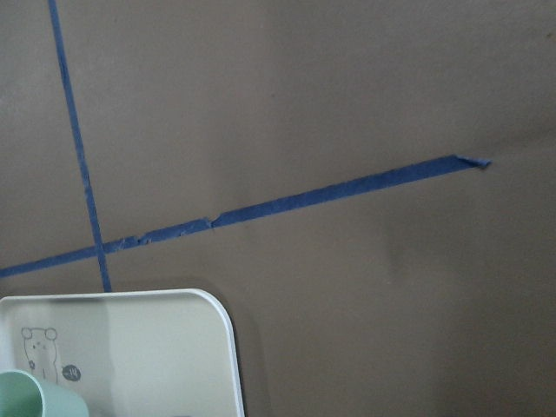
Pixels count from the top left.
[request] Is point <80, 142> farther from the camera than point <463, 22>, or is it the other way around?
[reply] That's point <80, 142>.
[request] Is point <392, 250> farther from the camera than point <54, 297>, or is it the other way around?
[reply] That's point <54, 297>.
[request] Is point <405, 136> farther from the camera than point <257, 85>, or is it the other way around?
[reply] That's point <257, 85>.
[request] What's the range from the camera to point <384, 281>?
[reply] Somewhere near 25.3 cm.
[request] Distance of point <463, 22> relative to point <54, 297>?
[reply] approx 40.5 cm
